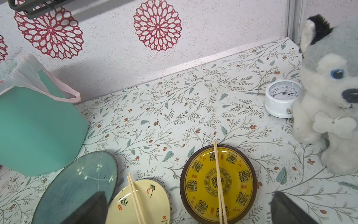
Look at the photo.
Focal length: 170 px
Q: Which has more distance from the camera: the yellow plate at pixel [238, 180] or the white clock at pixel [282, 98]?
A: white clock
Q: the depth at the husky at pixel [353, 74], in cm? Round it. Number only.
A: 20
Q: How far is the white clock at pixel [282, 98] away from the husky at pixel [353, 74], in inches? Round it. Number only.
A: 8
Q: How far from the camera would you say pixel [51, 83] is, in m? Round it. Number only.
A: 0.50
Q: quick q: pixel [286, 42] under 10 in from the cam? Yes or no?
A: no
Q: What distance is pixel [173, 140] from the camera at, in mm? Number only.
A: 471
